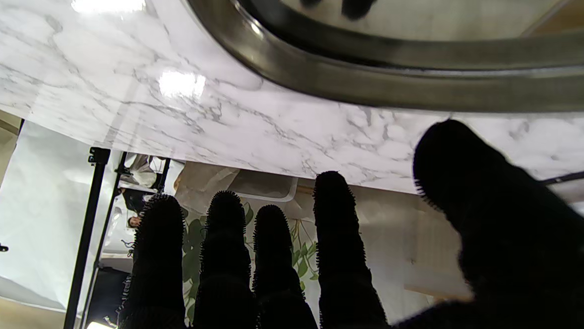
When the point at (553, 165) and the point at (542, 38) are compared by camera distance, the farther is the point at (553, 165).
The 3D distance between the point at (419, 133) and the point at (415, 70) comes to 8.9 cm.
Measured point to point, the point at (553, 165) and the point at (542, 38) are 17.5 cm apart.
In this image, the depth of the point at (580, 119) is roughly 15.4 cm.
